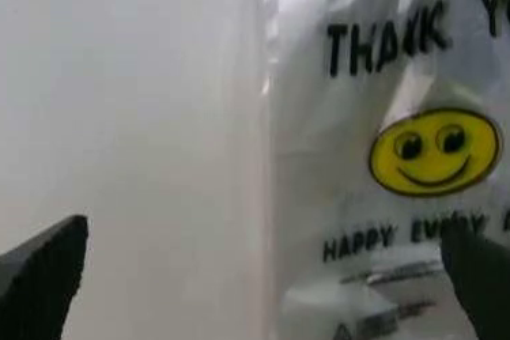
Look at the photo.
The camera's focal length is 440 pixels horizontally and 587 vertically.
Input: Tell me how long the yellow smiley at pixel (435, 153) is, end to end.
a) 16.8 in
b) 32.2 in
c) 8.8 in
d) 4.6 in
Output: d) 4.6 in
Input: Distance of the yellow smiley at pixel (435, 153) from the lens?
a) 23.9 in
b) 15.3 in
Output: b) 15.3 in
